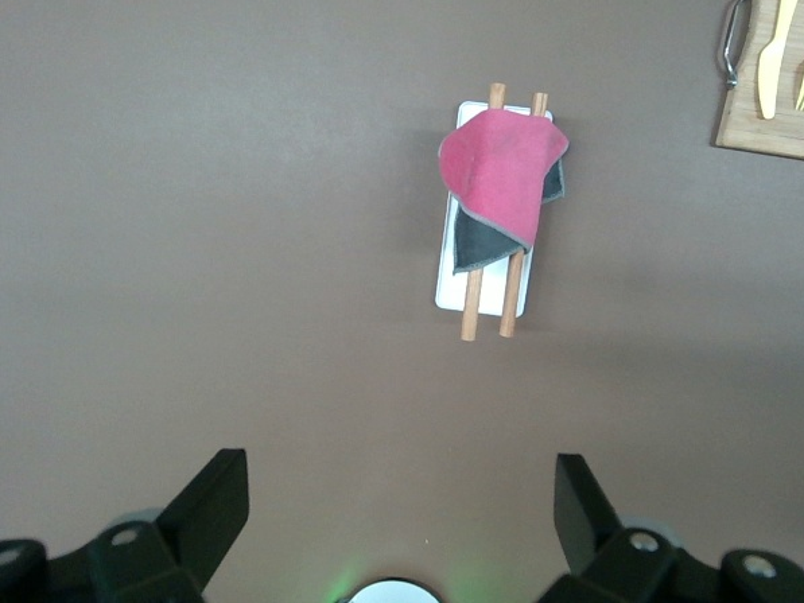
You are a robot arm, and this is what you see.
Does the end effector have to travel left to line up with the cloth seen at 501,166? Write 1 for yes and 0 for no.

0

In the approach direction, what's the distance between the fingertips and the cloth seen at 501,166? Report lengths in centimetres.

~32.6 cm

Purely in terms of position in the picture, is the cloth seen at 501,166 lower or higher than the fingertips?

higher

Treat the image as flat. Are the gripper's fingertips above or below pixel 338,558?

above

